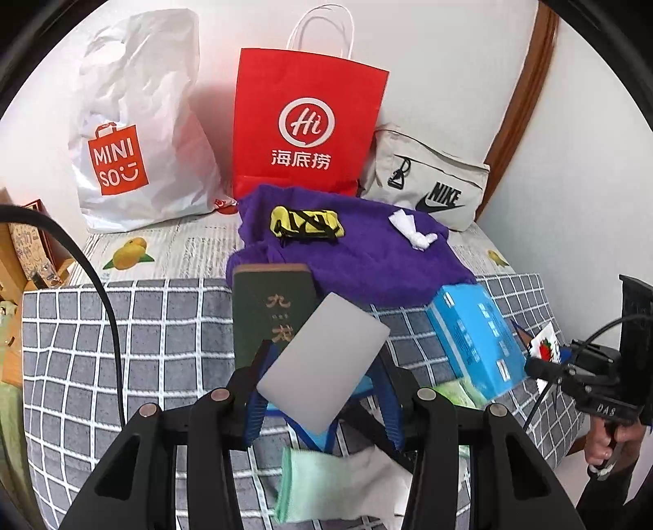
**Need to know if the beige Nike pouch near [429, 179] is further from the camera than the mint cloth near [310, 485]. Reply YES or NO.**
YES

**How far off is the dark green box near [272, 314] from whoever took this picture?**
21cm

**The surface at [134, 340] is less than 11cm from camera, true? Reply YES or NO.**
NO

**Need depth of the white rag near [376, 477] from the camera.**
17cm

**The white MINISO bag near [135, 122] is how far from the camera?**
19cm

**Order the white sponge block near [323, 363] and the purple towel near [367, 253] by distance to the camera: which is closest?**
the white sponge block

